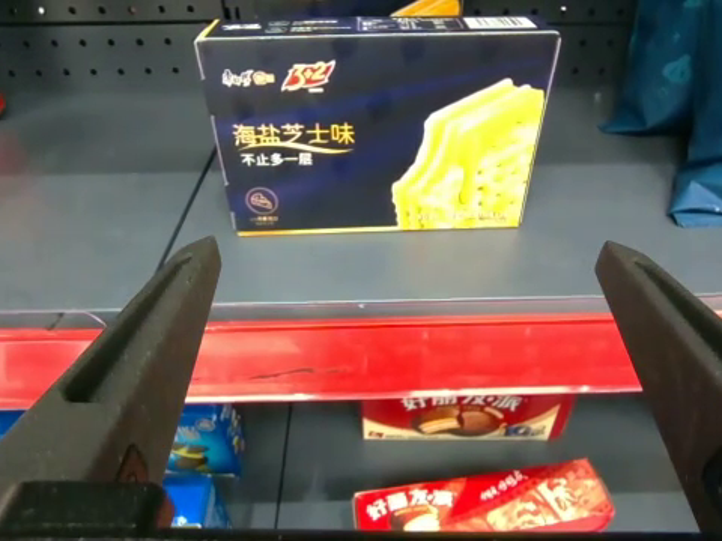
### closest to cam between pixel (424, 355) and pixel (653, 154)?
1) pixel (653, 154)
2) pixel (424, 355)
2) pixel (424, 355)

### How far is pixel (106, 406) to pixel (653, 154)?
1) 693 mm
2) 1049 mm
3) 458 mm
3) 458 mm

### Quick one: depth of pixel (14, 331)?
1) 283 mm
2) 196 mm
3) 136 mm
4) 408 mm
1) 283 mm

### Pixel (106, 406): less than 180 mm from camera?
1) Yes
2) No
1) Yes

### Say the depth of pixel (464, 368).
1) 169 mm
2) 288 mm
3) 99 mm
2) 288 mm

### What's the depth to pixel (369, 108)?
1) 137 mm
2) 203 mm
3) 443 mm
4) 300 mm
4) 300 mm

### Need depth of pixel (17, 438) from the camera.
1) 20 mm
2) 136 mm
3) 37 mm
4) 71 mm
4) 71 mm

